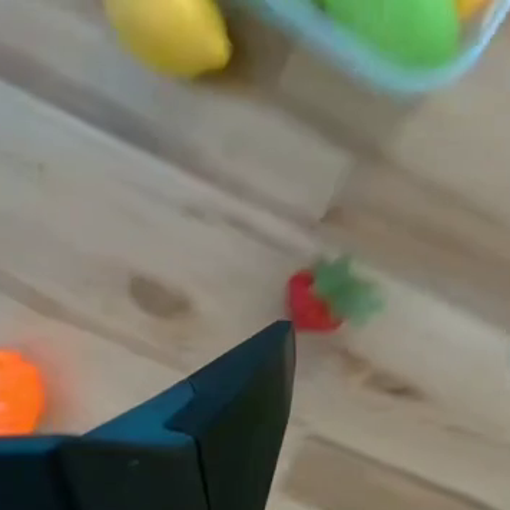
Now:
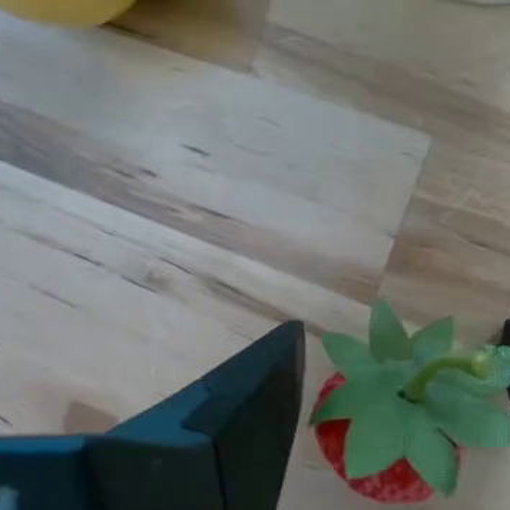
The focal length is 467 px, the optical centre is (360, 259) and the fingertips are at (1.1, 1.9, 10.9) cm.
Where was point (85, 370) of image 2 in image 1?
[146, 259]
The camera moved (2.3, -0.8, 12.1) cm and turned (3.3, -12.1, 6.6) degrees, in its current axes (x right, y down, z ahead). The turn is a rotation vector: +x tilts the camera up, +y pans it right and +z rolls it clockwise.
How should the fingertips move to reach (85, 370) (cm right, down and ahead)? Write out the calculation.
Match in image 1: (146, 259)
Lens distortion: small
Without the rotation = (146, 259) rotated by (-3.3, 12.1, -6.6) degrees = (258, 303)
Disparity in x = 258 − 85 = 173 px
Pixels from centre = 258 − 360 = -102 px
Depth = (focal length × move right − pixels from centre × move ahead) ÷ disparity = (467 × 2.3 − (-102) × 12.1) ÷ 173 = (1074.1 − (-1234.2)) ÷ 173 = 2308.3 ÷ 173 = 13.3 cm
Right of the camera = (x − centre x) × depth ÷ focal length = (85 − 360) × 13.3 ÷ 467 = -7.8 cm
Down from the camera = (y − centre y) × depth ÷ focal length = (370 − 259) × 13.3 ÷ 467 = 3.2 cm
From the fingertips = (right, down, depth) − fingertips = (-7.8, 3.2, 13.3) − (1.1, 1.9, 10.9) = (-8.9, 1.3, 2.4) cm
If I closed now, would that point be between the fingertips? no
